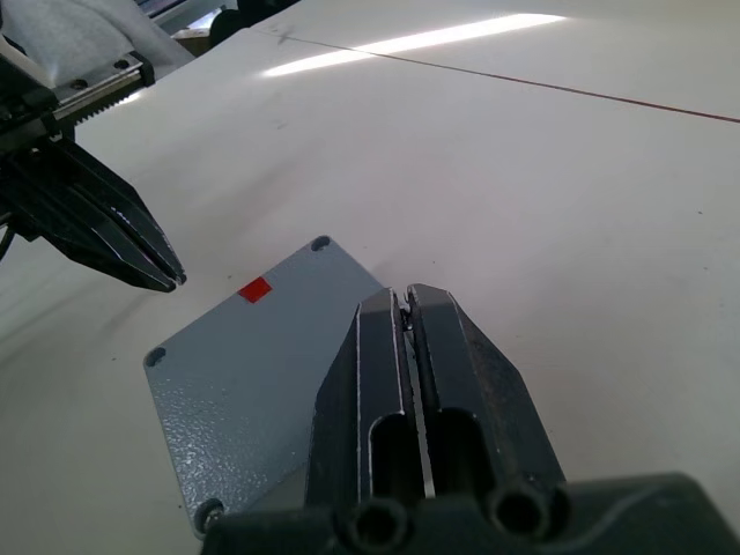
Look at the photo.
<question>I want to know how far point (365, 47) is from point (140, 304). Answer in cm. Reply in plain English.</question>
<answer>The direct distance between point (365, 47) and point (140, 304) works out to 35.3 cm.</answer>
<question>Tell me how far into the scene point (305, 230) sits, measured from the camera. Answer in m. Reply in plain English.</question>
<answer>Point (305, 230) is at a depth of 0.259 m.</answer>
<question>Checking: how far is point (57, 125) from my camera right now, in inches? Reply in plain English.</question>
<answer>Point (57, 125) sits 6.3 in from the camera.</answer>
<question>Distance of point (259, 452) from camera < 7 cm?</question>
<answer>No.</answer>
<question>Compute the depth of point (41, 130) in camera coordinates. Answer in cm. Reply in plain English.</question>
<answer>From the viewpoint of this photo, point (41, 130) is 15.7 cm away.</answer>
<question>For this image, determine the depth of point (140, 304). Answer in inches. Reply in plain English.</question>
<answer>In this image, the depth of point (140, 304) is roughly 9.9 in.</answer>
